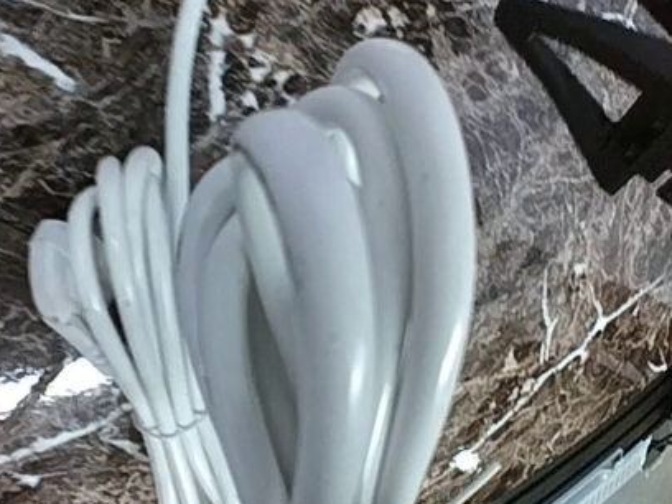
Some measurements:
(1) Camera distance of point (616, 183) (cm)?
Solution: ~18.8 centimetres.
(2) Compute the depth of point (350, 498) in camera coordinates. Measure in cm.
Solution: ~7.1 centimetres.
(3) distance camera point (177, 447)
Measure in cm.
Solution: ~19.4 centimetres.
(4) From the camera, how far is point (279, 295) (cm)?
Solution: ~6.9 centimetres.
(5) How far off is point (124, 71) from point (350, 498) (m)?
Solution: ~0.164 metres.
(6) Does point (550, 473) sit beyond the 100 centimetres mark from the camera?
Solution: No.
